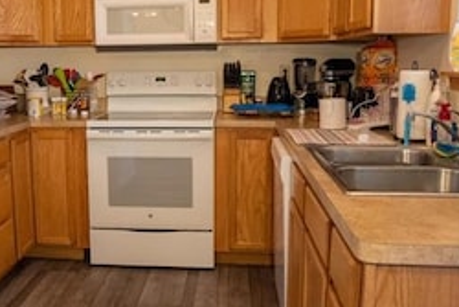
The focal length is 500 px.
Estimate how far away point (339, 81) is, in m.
3.05
